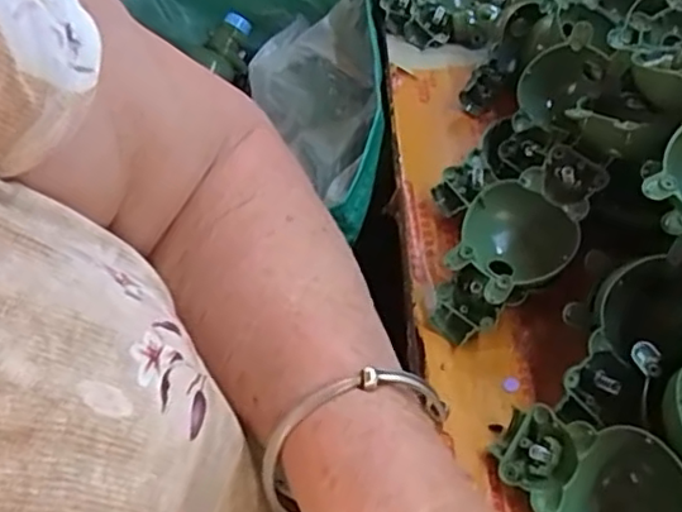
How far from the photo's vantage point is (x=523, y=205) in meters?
0.37

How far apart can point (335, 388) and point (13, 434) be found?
0.09m

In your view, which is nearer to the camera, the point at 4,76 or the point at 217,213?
the point at 4,76

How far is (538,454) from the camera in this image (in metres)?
0.30

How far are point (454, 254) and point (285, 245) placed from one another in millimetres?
117

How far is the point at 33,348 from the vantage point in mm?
181

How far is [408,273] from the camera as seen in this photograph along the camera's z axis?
396 mm

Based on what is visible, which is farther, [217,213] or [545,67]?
[545,67]

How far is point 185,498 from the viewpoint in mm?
223

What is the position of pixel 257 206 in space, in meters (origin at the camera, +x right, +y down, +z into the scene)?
(-0.031, -0.020, 0.287)

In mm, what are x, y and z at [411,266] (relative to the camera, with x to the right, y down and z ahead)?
(41, 5, 401)

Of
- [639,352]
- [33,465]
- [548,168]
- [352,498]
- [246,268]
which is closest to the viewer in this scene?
[33,465]

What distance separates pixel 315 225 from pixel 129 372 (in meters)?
0.11

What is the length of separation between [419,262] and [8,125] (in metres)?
0.25

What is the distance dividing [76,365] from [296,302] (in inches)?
3.45

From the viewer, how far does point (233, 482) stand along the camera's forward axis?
25.5cm

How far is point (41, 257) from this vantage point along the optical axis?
19.3 cm

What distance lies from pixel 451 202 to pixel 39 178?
24.5 centimetres

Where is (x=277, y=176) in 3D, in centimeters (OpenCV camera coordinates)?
(-2.4, -3.3, 30.1)

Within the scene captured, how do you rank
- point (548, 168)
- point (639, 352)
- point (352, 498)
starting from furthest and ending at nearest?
point (548, 168)
point (639, 352)
point (352, 498)

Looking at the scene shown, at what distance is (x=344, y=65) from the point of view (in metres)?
0.56

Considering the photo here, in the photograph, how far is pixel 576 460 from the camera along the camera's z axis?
30.0 cm

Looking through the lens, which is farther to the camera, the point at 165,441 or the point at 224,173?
the point at 224,173
